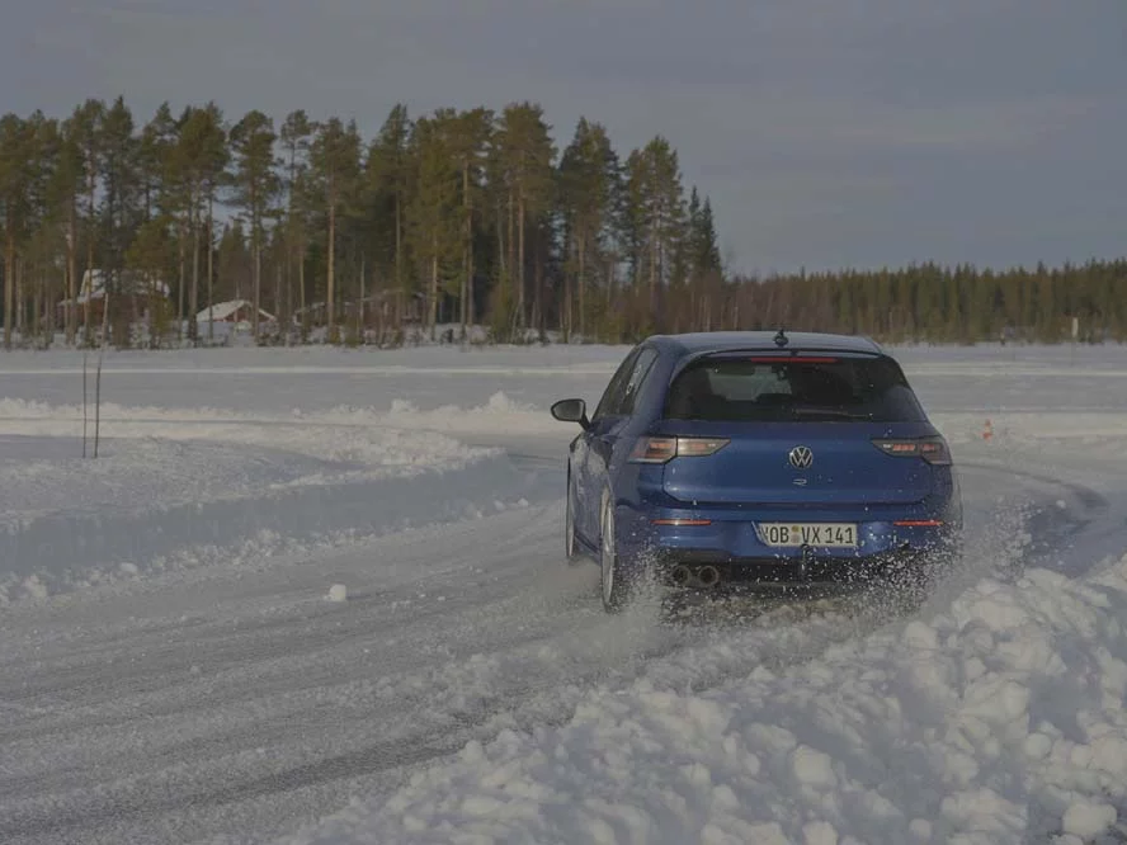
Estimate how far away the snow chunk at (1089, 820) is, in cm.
434.0
